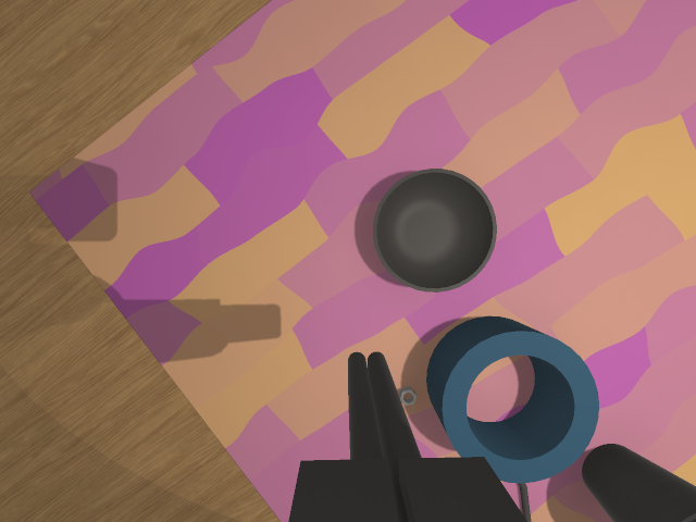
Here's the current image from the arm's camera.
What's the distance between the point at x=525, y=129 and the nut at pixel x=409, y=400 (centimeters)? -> 24.9 centimeters.
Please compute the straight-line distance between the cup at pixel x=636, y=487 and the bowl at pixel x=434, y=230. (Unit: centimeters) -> 23.4 centimeters.
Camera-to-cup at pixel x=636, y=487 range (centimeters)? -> 21.9 centimeters.
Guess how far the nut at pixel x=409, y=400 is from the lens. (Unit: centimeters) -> 26.4 centimeters.
